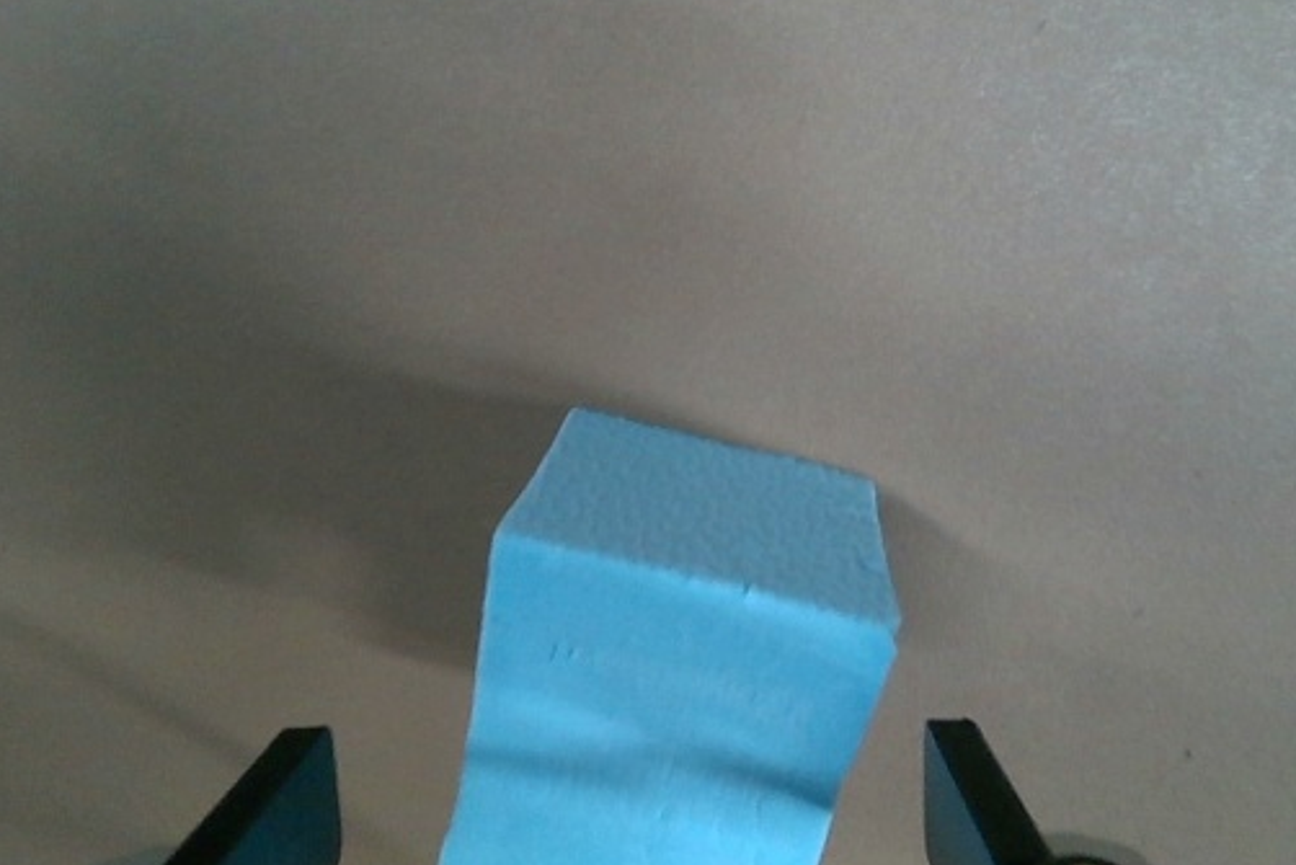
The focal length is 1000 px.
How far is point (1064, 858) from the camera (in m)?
0.110
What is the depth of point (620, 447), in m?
0.174
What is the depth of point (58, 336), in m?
0.195
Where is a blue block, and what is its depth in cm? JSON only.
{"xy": [688, 633], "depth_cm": 13.5}
